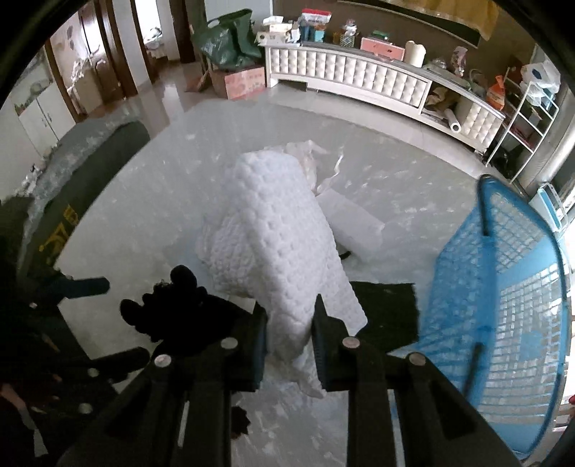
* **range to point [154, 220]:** 23.1 centimeters
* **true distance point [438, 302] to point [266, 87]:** 172.0 centimeters
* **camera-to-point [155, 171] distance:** 27.6 centimeters
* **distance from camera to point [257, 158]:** 9.6 centimeters
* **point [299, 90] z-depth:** 129.2 centimeters
